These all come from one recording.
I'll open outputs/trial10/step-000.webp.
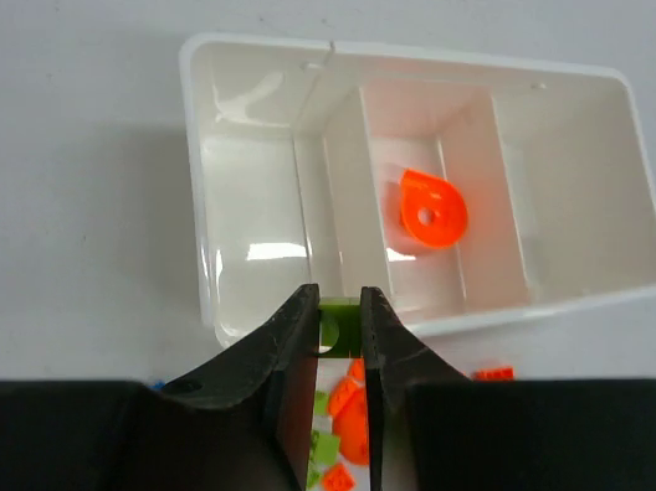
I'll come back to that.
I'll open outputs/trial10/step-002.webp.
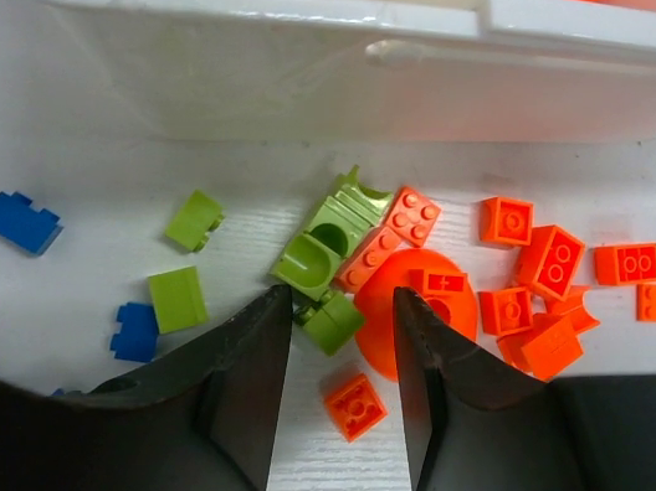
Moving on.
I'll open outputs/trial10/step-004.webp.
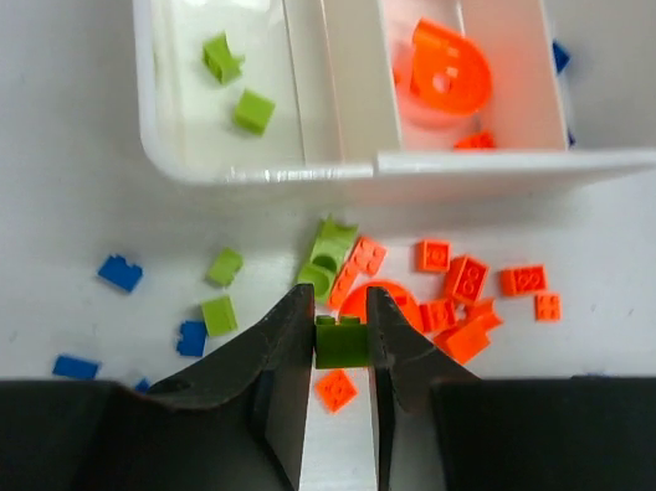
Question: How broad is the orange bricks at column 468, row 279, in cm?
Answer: 2.1 centimeters

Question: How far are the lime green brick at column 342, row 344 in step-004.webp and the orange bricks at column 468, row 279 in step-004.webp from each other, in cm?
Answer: 14.8 centimeters

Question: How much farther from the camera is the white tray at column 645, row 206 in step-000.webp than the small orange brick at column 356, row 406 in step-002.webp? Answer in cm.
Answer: 13.8 centimeters

